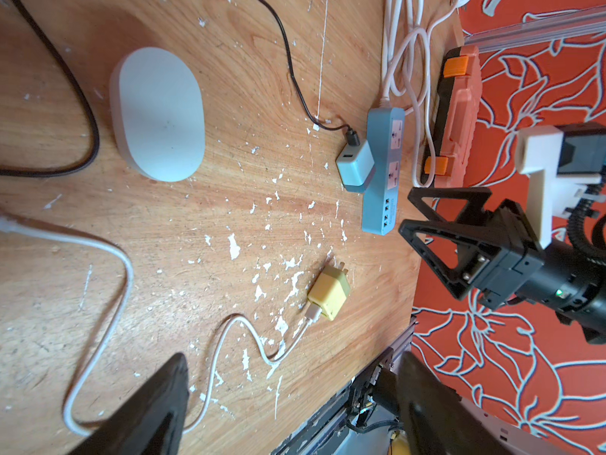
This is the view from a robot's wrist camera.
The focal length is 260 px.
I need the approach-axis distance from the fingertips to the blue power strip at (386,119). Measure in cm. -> Something like 27.2 cm.
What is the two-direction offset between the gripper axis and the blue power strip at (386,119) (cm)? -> It's 11.8 cm to the right and 5.0 cm up in the gripper's frame.
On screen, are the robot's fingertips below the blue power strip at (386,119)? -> Yes.
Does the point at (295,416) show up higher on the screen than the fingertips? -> No.
